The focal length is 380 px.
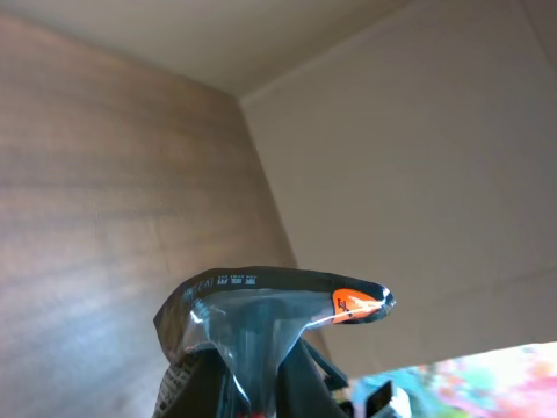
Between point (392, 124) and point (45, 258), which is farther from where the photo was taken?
point (392, 124)

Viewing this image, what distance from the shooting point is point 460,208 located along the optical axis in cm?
83.7

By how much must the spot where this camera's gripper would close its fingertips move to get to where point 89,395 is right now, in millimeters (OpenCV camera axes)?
(-195, 165, 291)

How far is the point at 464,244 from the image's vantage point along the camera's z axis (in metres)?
0.839

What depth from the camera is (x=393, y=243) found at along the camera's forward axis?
89.6cm

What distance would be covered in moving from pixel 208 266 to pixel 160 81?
0.361 metres

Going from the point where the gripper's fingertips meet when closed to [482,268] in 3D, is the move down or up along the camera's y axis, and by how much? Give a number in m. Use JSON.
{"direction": "down", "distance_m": 0.094}

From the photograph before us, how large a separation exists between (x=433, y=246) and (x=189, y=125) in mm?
593

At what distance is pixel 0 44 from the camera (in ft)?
1.395

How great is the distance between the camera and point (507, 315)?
32.13 inches

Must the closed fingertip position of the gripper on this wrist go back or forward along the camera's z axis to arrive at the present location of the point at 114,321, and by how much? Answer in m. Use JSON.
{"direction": "forward", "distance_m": 0.349}

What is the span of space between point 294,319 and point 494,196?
857mm

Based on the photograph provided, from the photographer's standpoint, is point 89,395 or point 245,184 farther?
point 245,184

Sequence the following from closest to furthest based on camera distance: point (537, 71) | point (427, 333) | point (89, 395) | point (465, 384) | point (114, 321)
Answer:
point (89, 395), point (114, 321), point (537, 71), point (427, 333), point (465, 384)

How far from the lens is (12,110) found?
413 mm

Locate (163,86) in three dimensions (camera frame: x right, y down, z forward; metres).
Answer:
(-0.220, -0.233, 0.703)

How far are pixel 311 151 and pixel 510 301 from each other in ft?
1.788

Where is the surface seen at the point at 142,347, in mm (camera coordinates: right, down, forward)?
(-174, 176, 468)

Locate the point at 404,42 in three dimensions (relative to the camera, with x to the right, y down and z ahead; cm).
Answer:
(27.8, -37.0, 85.0)

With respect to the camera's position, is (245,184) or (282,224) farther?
(282,224)

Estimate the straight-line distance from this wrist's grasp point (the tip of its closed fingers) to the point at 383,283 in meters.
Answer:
0.870

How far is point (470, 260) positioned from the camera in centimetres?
83.7

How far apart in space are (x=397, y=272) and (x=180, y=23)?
27.43 inches

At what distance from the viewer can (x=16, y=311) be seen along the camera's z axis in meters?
0.349

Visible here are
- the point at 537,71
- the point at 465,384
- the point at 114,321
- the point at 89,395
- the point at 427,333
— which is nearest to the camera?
the point at 89,395

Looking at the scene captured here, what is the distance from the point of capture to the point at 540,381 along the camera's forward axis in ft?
6.353

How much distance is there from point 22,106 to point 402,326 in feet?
2.832
